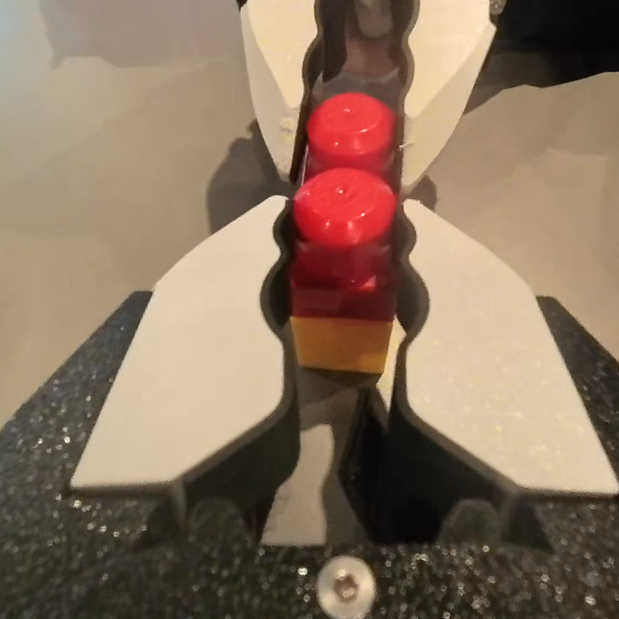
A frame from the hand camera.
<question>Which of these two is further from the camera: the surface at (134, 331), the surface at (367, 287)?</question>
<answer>The surface at (367, 287)</answer>
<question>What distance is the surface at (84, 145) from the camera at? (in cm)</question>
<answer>About 25 centimetres</answer>
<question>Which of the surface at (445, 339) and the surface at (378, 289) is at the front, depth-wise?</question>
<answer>The surface at (445, 339)</answer>
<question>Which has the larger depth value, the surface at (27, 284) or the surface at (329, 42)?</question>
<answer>The surface at (27, 284)</answer>
